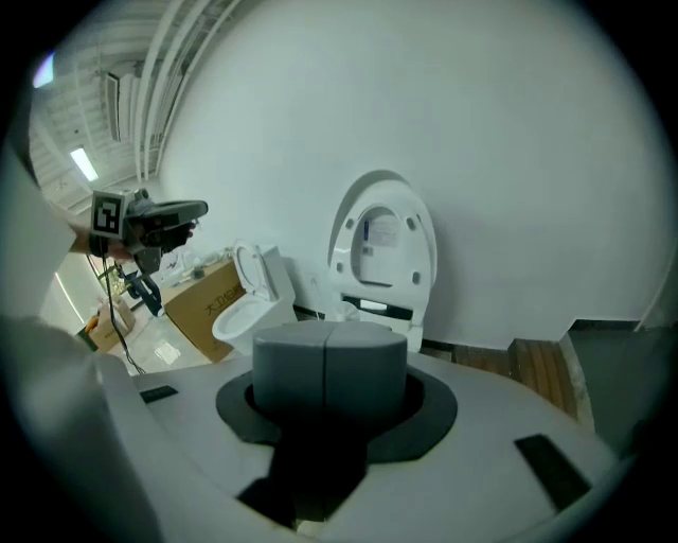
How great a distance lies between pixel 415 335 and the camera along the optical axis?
0.566 metres

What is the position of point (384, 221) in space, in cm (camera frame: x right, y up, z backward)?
(17.8, 18.3, -59.1)

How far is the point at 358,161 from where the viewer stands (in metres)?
0.585

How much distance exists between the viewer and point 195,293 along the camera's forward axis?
899mm

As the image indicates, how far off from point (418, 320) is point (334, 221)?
0.515 m

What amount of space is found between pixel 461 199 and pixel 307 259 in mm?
871

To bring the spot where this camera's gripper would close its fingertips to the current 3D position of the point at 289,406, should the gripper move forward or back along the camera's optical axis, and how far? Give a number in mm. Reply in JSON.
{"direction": "back", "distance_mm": 49}

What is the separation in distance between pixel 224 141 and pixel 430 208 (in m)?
1.453

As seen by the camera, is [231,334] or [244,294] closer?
[231,334]

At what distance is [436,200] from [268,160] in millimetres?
899

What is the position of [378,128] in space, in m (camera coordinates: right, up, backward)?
(0.154, 0.529, -0.482)

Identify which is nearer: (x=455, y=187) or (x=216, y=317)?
(x=455, y=187)

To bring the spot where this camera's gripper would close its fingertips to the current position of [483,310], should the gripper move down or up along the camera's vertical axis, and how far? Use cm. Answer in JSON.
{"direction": "down", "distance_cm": 15.2}

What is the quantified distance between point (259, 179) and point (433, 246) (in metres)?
1.038

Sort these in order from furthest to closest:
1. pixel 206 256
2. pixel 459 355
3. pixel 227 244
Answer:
1. pixel 227 244
2. pixel 206 256
3. pixel 459 355

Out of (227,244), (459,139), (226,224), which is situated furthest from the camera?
(227,244)

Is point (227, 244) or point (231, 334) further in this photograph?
point (227, 244)

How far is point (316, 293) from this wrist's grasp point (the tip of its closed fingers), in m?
1.072

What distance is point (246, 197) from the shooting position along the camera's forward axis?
1.017 meters

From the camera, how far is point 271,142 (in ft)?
2.338

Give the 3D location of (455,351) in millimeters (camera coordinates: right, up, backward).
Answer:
(680, -483, -747)

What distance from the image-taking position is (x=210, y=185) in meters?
1.199

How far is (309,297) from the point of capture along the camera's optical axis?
1.226 meters

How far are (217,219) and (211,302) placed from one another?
894mm

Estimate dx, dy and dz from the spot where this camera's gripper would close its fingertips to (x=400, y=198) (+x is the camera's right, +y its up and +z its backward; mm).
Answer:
(225, 294, -400)

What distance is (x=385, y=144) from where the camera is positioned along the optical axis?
505 mm

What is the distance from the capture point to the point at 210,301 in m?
1.000
